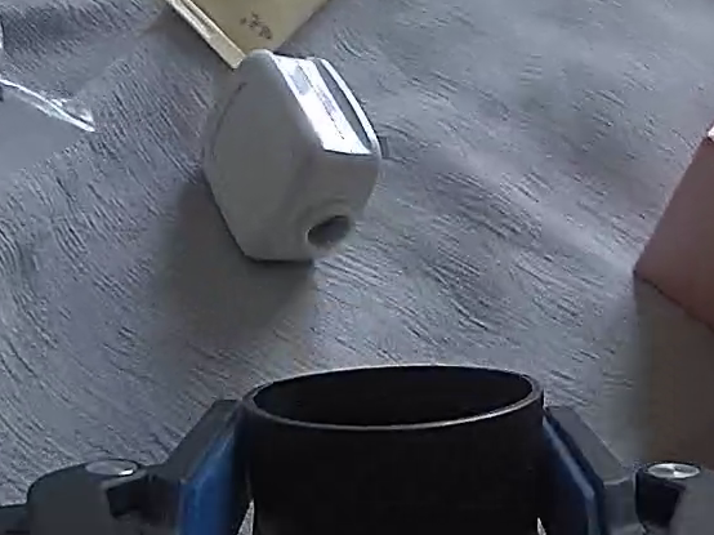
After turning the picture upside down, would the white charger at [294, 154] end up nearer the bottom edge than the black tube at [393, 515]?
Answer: yes
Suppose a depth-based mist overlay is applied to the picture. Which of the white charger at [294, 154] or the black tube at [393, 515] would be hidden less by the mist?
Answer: the black tube
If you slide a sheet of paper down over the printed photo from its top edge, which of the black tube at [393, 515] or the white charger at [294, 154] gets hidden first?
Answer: the white charger
